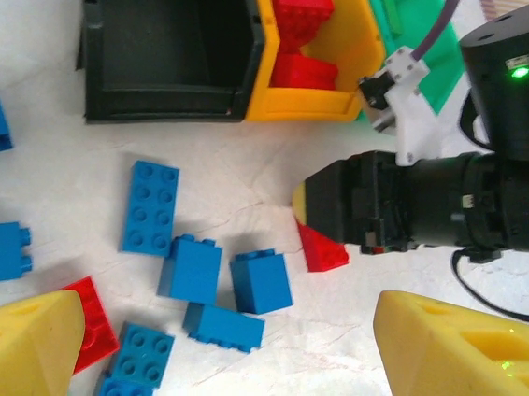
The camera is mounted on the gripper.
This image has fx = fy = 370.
Operator: which way must the large blue lego seen at (153, 188) travel sideways to end up centred in the photo?
Options: left | right
Robot: right
Operator: The red lego seen at (99, 344) is the goal: which vertical direction on screen gets the large blue lego seen at (153, 188) there?
Options: down | up
Robot: down
Operator: Looking at the gripper camera image, is the large blue lego seen at (153, 188) narrower than 5.6cm?
Options: No | Yes
Robot: Yes
Operator: Should the red lego seen at (99, 344) be moved right or left so that it lands in the horizontal middle of the photo?
Options: left | right
Robot: right
